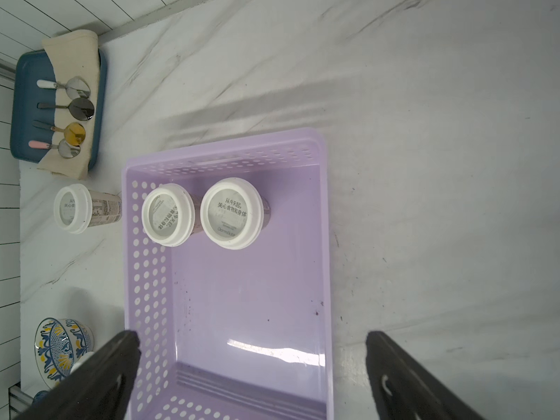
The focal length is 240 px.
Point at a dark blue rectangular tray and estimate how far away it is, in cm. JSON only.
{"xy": [33, 68], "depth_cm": 53.8}
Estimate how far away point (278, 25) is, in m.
0.307
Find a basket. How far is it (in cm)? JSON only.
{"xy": [229, 313], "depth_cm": 33.4}
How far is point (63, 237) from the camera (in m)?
0.495
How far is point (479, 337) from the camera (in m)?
0.227
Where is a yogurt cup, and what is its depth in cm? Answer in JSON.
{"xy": [234, 208], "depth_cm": 24.8}
